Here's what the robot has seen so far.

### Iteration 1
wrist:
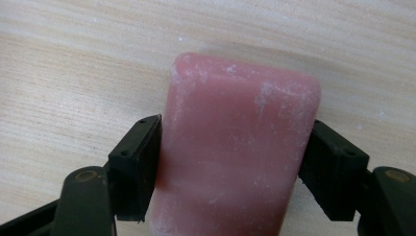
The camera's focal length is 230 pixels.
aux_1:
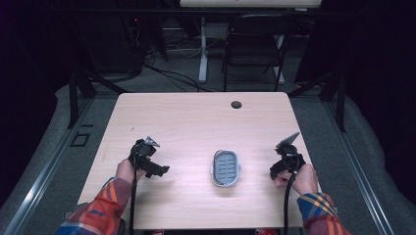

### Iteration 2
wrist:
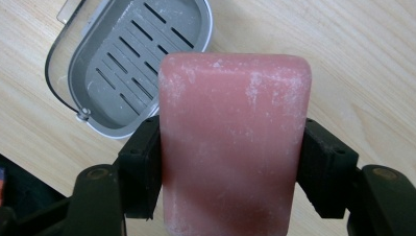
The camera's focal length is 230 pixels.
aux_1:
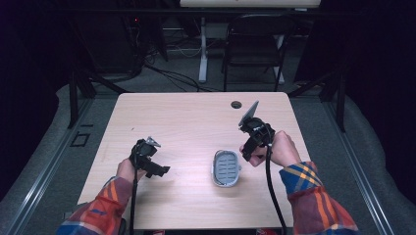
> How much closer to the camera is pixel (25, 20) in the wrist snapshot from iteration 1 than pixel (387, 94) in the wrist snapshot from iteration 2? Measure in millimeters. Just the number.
100
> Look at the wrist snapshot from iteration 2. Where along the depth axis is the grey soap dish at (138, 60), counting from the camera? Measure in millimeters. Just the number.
178
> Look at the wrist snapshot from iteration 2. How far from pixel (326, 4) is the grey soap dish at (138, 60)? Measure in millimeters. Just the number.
166
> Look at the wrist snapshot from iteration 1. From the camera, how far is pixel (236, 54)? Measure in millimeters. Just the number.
100
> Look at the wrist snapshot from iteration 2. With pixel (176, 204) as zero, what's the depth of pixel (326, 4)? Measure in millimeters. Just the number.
112
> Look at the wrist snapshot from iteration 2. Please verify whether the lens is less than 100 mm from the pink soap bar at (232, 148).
yes
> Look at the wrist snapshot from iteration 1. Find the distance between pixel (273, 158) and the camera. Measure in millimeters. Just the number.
70
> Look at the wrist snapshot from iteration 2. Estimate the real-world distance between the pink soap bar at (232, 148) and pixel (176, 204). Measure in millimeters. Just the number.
29
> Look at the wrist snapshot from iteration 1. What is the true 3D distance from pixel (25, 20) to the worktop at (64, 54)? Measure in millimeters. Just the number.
24
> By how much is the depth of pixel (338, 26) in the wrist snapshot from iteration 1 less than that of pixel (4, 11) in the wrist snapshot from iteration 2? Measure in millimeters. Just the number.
116
